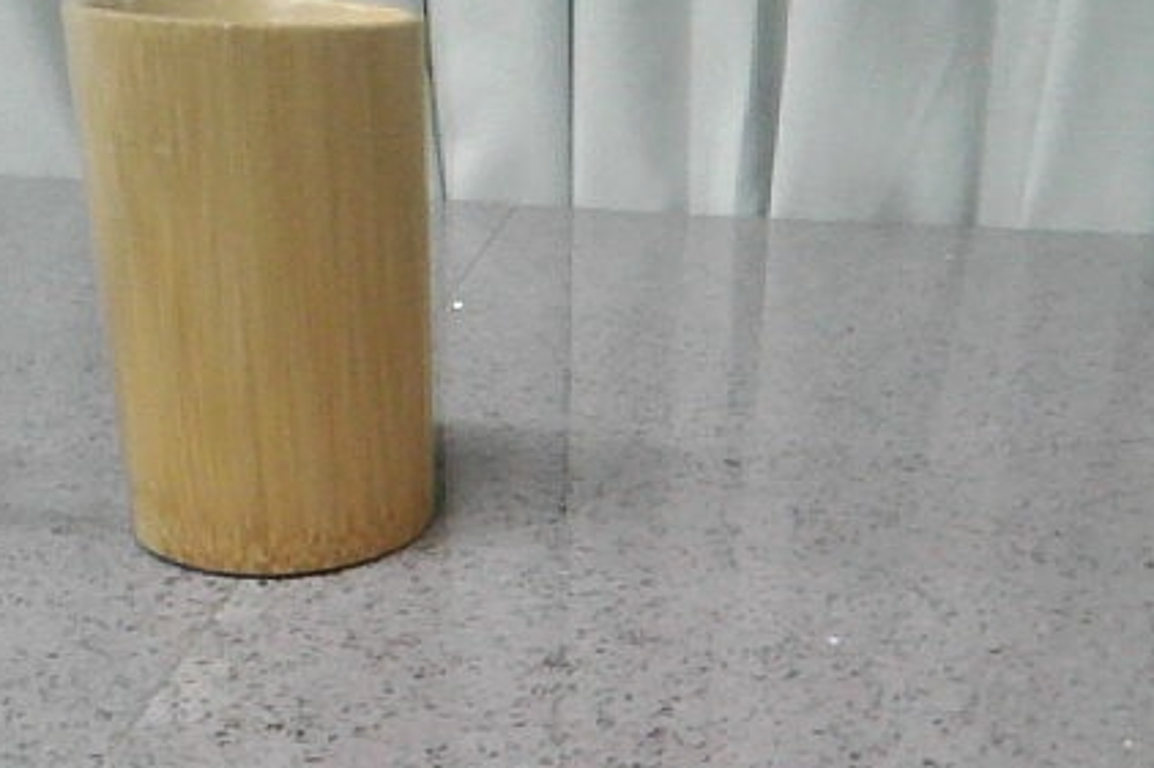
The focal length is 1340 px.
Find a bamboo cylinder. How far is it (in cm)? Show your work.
Pixel: (252, 132)
Edges: (102, 288), (428, 278)
Size in pixels = √((428 - 102)² + (288 - 278)²) = 326 px
True size ≈ 7.6 cm
Depth = focal length · true size / size in pixels = 1340 · 7.6 / 326 = 31.2 cm
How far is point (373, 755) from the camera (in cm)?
27.4
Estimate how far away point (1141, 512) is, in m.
0.396
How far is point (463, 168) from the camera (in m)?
0.740
